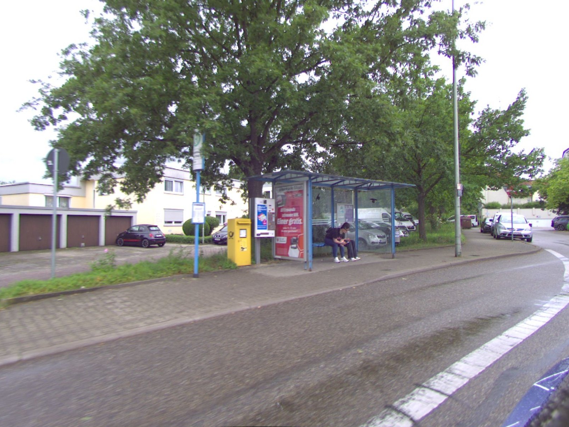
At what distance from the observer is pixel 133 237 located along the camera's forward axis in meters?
23.0

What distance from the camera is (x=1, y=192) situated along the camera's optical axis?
98.1 feet

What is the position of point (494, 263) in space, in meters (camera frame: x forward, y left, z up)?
(10.77, -6.12, -1.39)

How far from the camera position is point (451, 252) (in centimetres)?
1310

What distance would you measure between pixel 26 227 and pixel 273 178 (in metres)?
17.0

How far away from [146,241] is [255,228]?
52.2 ft

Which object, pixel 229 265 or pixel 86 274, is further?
pixel 229 265

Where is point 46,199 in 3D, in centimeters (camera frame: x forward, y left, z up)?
(2975, 2100, 122)

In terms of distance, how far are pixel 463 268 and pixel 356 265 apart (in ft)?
9.64

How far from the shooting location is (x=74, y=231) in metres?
21.7

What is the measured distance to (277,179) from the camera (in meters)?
10.1

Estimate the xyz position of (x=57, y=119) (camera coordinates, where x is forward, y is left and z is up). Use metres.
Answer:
(10.51, 7.07, 2.82)

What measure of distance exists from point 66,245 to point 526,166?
25.5m

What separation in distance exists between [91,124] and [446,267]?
10.3 meters

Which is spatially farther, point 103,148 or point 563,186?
point 563,186

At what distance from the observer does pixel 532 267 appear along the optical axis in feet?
33.1

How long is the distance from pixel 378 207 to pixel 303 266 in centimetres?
2167

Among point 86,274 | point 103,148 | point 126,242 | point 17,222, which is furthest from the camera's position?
point 126,242

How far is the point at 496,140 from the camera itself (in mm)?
16864

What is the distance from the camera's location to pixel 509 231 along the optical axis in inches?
853

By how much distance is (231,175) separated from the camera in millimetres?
18532

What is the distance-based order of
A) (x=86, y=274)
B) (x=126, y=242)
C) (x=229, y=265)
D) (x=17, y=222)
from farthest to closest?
(x=126, y=242) → (x=17, y=222) → (x=229, y=265) → (x=86, y=274)
